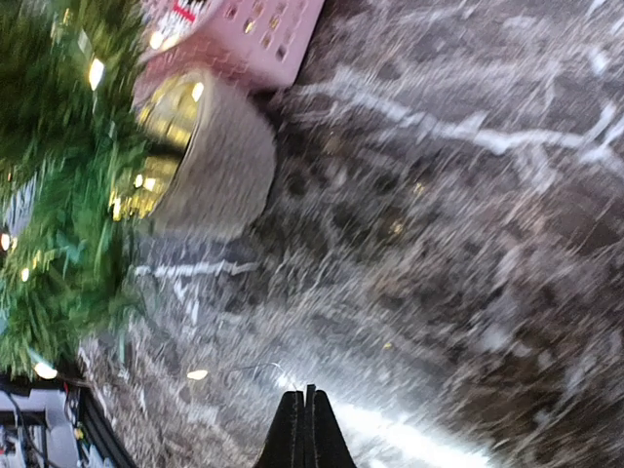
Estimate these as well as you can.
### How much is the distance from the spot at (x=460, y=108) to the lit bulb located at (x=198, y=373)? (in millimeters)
Around 232 mm

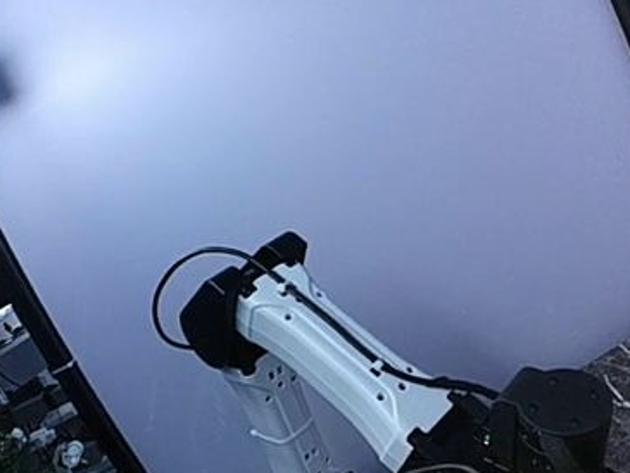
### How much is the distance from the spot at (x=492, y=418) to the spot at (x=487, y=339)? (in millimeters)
Around 564 mm

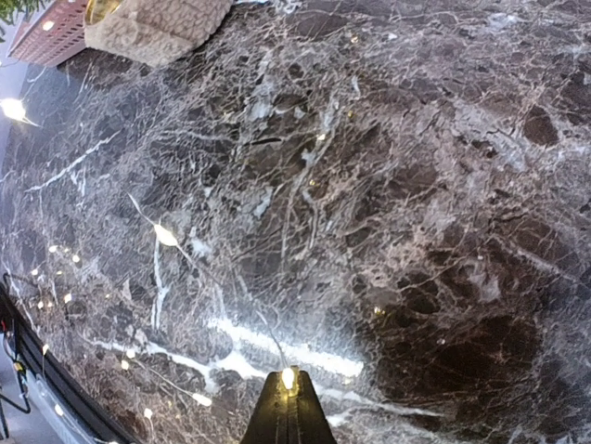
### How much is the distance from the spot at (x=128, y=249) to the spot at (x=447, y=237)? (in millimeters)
Around 196 mm

